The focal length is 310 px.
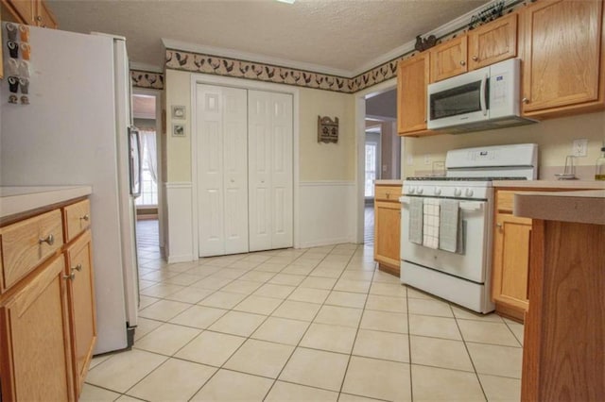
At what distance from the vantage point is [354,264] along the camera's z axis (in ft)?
10.7

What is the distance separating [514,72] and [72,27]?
384 centimetres

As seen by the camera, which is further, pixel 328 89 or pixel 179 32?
pixel 328 89

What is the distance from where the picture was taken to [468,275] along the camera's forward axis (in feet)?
6.74

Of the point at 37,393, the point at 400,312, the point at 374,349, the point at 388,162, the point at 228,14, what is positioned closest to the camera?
the point at 37,393

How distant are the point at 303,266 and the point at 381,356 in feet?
5.54

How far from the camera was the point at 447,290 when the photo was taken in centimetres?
220

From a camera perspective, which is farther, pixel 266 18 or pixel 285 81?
pixel 285 81

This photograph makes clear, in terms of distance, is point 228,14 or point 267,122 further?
point 267,122

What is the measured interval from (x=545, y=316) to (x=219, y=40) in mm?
3526

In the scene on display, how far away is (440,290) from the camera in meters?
2.26

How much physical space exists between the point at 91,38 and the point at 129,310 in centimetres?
136

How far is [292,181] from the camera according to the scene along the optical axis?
13.1 ft

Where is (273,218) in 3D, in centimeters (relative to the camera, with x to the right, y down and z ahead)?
(-37, 22, 391)

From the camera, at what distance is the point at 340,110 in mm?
4246

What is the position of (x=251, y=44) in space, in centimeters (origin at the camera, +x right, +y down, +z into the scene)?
(-55, -170, 334)

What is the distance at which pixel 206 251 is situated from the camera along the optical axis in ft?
11.6

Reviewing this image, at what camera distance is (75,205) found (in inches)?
47.3

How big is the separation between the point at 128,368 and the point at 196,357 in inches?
12.2

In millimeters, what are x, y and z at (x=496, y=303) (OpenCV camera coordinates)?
(1283, 677, 2025)

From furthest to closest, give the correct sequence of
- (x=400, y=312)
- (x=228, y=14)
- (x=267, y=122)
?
(x=267, y=122), (x=228, y=14), (x=400, y=312)

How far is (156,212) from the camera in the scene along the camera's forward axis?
737cm

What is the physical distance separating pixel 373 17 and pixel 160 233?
145 inches
